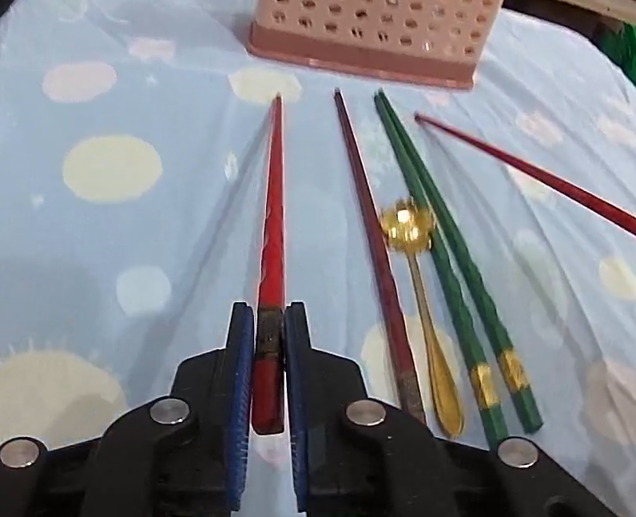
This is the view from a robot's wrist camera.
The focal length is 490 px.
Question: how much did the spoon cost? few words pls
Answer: Can't tell from a photo

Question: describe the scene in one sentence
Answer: A black gripper is around a red chopstick on a light blue dotted cloth, with more red and green chopsticks, a gold spoon and a pink perforated container nearby.

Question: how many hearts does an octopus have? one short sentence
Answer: An octopus has three hearts.

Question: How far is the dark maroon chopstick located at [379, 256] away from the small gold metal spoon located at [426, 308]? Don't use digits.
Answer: Three centimetres

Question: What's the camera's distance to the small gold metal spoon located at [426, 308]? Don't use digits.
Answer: Twenty-two centimetres

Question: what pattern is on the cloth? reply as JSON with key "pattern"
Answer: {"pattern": "polka dots"}

